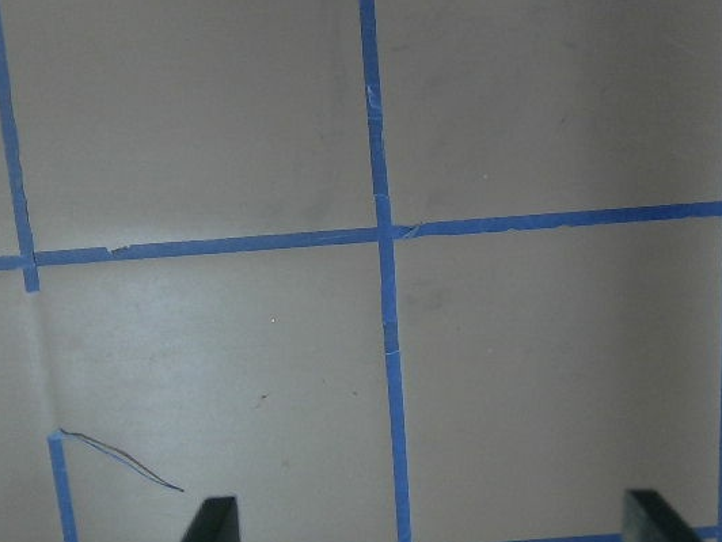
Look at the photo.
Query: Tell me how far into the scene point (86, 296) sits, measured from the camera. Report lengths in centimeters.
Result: Looks like 44.4 centimeters.
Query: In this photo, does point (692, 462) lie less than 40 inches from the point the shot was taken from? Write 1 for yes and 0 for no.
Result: 1
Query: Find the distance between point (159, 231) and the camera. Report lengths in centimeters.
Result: The depth is 43.7 centimeters.
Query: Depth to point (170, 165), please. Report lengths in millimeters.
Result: It's roughly 430 millimeters from the lens.
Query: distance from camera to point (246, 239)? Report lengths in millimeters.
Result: Its depth is about 436 millimeters.
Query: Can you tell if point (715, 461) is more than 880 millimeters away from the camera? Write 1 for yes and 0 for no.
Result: 0
